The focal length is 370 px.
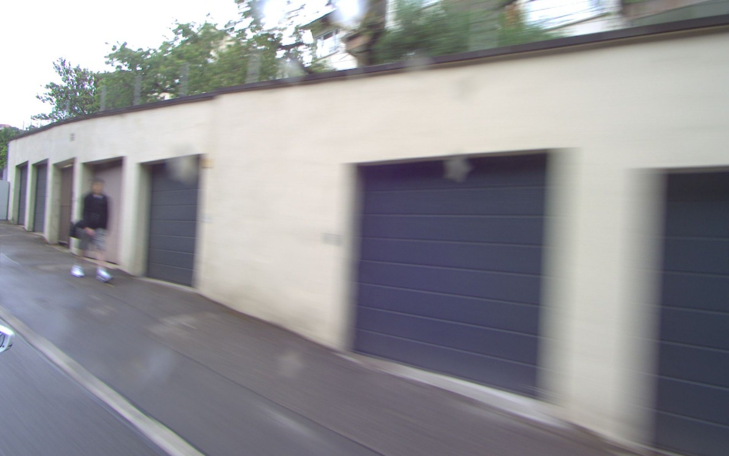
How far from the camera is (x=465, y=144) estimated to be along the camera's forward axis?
12.5 ft

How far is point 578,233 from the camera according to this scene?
3273 mm

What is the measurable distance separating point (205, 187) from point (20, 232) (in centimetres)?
1102

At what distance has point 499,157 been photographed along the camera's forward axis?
3784 millimetres

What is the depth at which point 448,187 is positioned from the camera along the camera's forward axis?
406 cm

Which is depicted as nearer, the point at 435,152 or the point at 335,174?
the point at 435,152

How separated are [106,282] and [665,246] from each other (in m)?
8.12

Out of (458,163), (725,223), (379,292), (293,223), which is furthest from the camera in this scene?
(293,223)

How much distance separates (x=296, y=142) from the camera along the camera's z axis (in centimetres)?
501

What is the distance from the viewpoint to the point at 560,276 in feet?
10.8

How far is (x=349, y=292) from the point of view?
469 cm

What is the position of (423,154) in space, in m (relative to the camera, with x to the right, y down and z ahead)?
(0.62, -0.87, 4.04)

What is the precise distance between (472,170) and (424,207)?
645mm

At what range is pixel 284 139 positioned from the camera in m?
5.11

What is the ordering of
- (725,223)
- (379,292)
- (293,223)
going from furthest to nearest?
(293,223), (379,292), (725,223)

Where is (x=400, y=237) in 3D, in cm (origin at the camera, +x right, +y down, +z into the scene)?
(39, 0, 437)

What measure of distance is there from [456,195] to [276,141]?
2671 millimetres

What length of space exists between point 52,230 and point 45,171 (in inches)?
122

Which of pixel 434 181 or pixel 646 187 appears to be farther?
pixel 434 181

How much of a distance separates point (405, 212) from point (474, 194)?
823 millimetres

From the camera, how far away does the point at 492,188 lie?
150 inches

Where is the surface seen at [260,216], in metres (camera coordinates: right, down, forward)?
(-1.52, -0.31, 5.39)
